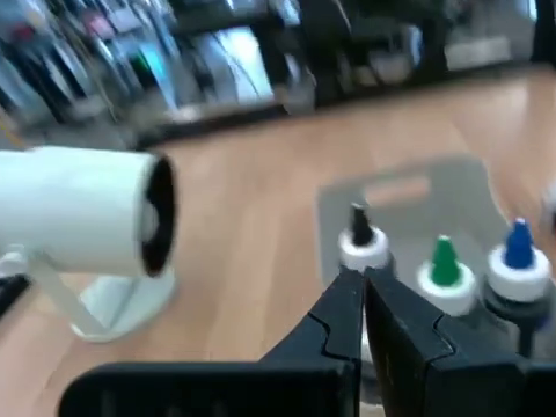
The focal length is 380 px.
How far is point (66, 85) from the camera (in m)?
3.97
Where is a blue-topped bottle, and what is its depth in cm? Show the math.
Position in the image: (518, 300)
Opposite edges: (486, 286), (552, 289)
Size in pixels = sqrt((552 - 486)**2 + (289 - 286)**2) = 66 px
True size ~ 3.2 cm
Depth = focal length * true size / size in pixels = 380 * 3.2 / 66 = 18.4 cm
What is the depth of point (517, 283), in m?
0.18
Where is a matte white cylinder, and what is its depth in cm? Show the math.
Position in the image: (51, 198)
Opposite edges: (57, 269), (65, 149)
Size in pixels = sqrt((65 - 57)**2 + (269 - 149)**2) = 120 px
True size ~ 9.3 cm
Depth = focal length * true size / size in pixels = 380 * 9.3 / 120 = 29.5 cm
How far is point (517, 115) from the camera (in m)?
0.52
